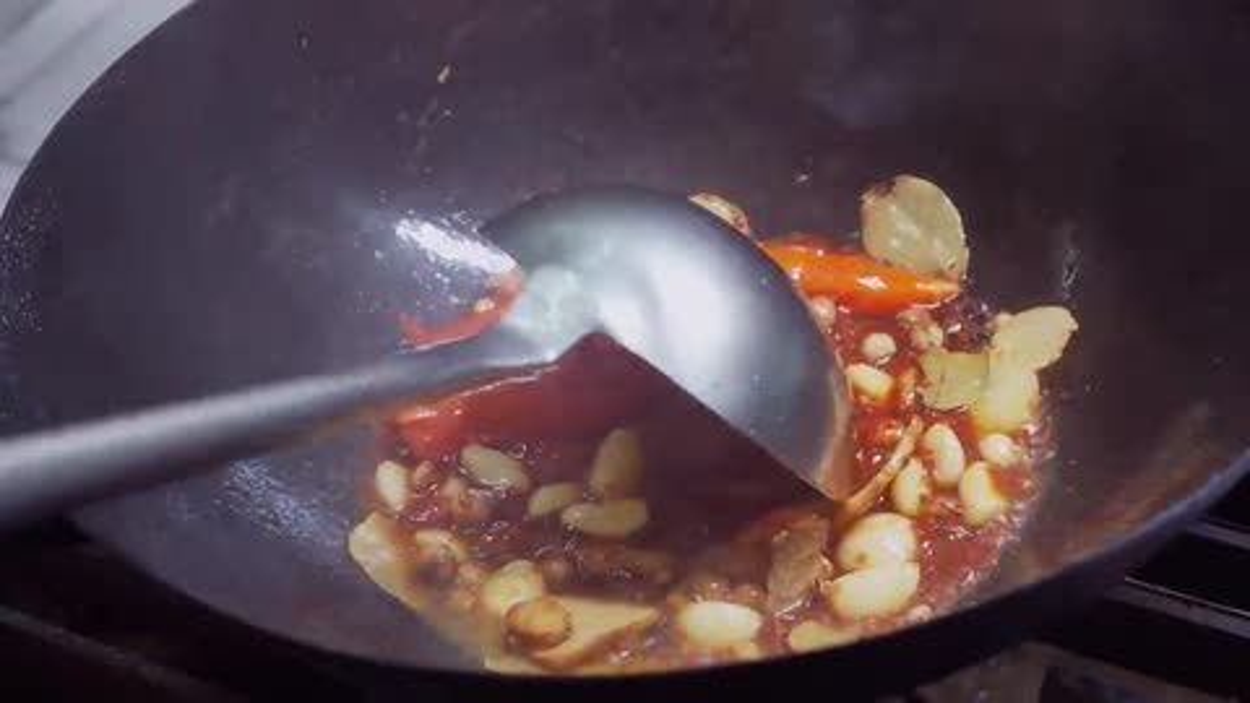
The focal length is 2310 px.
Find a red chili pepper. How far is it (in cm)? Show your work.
Position in the image: (858, 279)
Opposite edges: (764, 248), (954, 295)
Span in the image = sqrt((954 - 764)^2 + (295 - 248)^2) = 196 px
Actual span ≈ 4.7 cm
Distance = focal length * actual span / span in the image = 2310 * 4.7 / 196 = 55.4 cm
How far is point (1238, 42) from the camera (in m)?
0.501
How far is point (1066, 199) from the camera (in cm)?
54.6
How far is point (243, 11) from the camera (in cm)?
51.0
